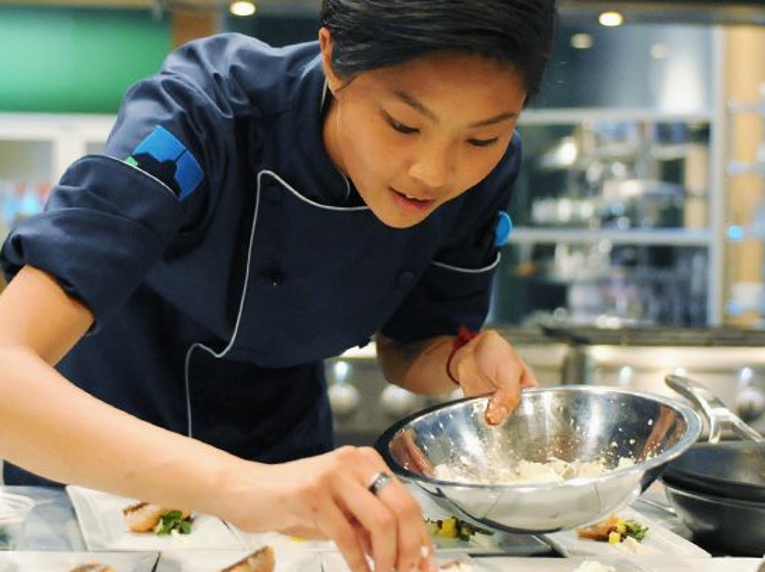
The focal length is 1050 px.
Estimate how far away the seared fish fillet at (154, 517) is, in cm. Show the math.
Endpoints: (122, 516), (194, 519)
Physical size ≈ 9.5 cm
Apparent size = sqrt((194 - 122)^2 + (519 - 516)^2) = 72 px
Depth = focal length * physical size / apparent size = 1050 * 9.5 / 72 = 138.5 cm
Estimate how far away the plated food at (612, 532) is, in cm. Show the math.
Endpoints: (577, 531), (647, 531)
Physical size ≈ 9.3 cm
Apparent size = 647 - 577 = 70 px
Depth = focal length * physical size / apparent size = 1050 * 9.3 / 70 = 139.5 cm
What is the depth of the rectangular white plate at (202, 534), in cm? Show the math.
Endpoints: (72, 508), (253, 546)
Physical size ≈ 24.0 cm
Apparent size = sqrt((253 - 72)^2 + (546 - 508)^2) = 185 px
Depth = focal length * physical size / apparent size = 1050 * 24.0 / 185 = 136.2 cm
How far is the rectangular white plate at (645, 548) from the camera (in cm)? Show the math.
Endpoints: (551, 544), (698, 546)
Physical size ≈ 19.0 cm
Apparent size = sqrt((698 - 551)^2 + (546 - 544)^2) = 147 px
Depth = focal length * physical size / apparent size = 1050 * 19.0 / 147 = 135.7 cm
